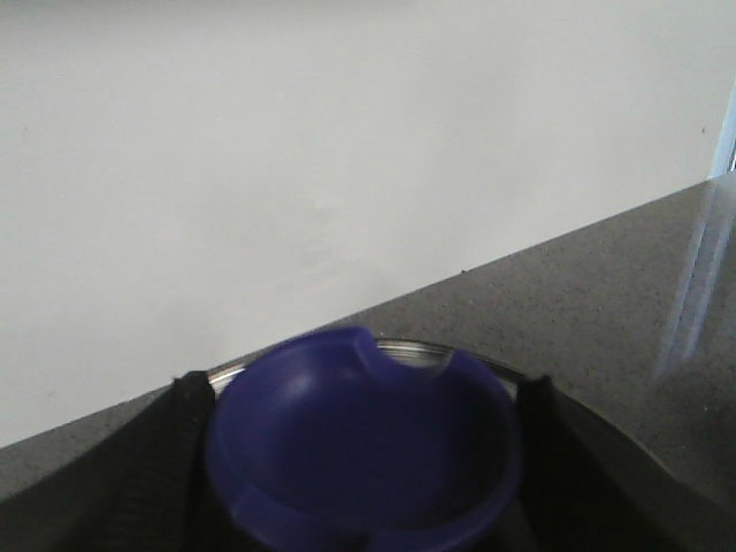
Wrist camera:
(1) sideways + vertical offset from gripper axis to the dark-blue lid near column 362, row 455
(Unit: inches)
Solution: 0.0 left, then 0.2 down
